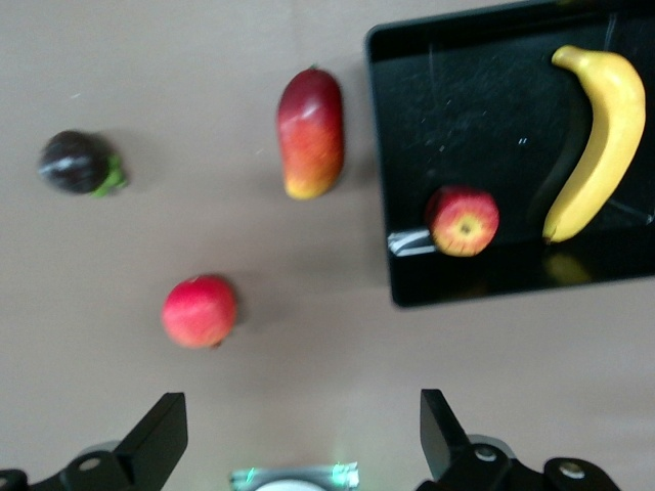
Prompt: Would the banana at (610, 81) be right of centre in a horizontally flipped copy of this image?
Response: No

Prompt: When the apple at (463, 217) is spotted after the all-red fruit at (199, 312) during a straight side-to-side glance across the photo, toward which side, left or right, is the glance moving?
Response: Right

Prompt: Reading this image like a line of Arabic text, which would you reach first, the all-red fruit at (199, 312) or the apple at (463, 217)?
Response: The apple

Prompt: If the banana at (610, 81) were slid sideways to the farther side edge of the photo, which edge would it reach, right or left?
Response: Left

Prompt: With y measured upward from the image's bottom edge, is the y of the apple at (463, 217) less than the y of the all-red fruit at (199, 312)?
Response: No

